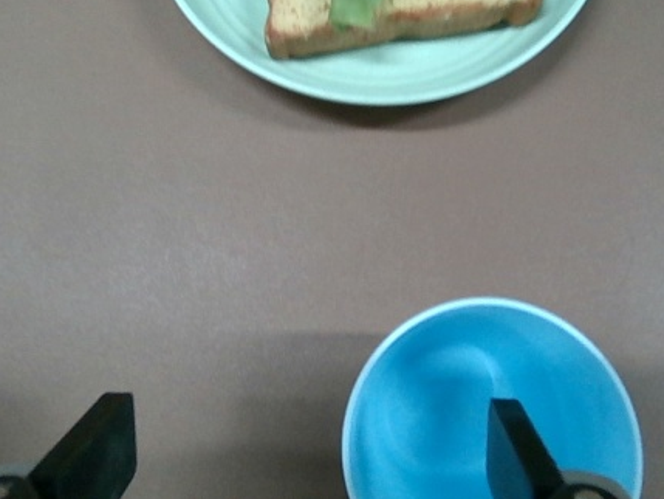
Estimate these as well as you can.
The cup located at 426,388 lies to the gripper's right.
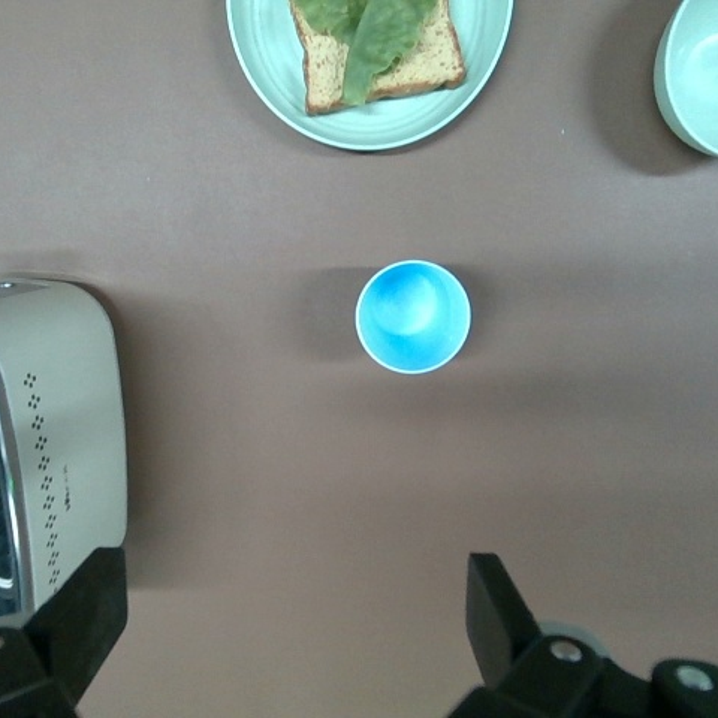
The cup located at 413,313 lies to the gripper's right.
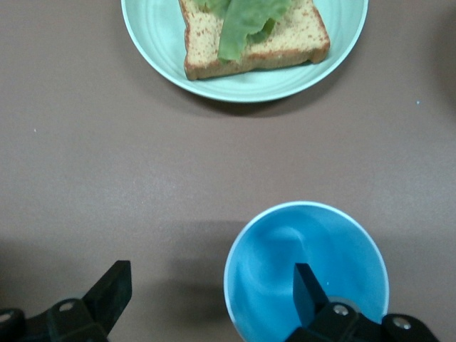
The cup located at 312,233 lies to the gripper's right.
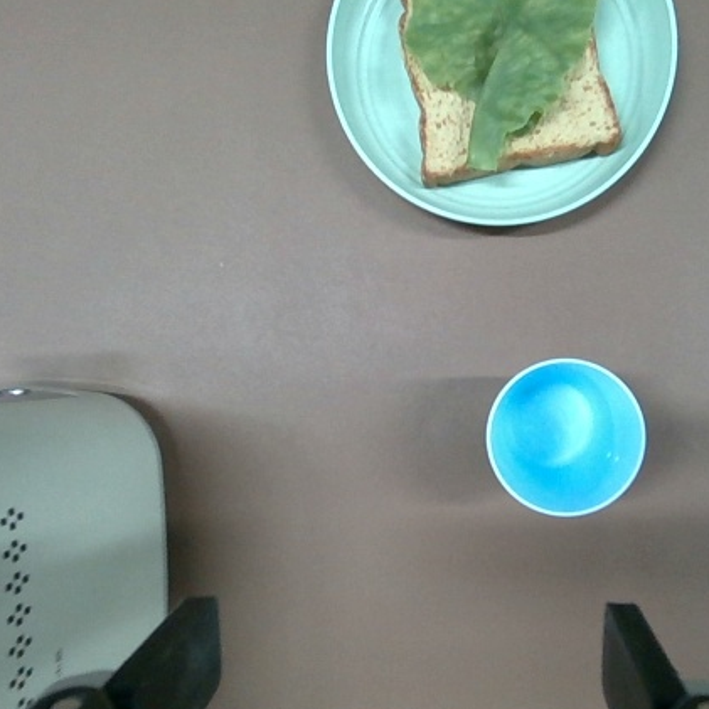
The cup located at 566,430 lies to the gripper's right.
